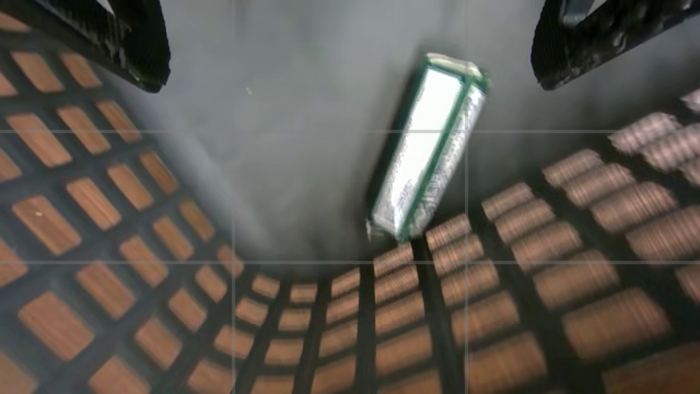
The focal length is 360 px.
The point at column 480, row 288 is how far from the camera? Around 15.1 centimetres.
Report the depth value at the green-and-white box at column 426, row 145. Around 18.7 centimetres.
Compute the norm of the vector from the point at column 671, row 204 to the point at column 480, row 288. Around 7.8 centimetres.
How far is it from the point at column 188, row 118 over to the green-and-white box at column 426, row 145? Around 14.2 centimetres.
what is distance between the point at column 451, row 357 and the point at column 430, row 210 Around 8.6 centimetres.
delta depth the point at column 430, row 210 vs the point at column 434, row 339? Around 5.7 centimetres.
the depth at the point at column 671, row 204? Around 13.3 centimetres.
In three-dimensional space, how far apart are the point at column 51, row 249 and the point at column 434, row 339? Around 15.6 centimetres.
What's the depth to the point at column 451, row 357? Around 13.0 centimetres.
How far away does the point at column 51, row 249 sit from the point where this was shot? Around 13.8 centimetres.
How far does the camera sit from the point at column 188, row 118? Around 21.4 centimetres.
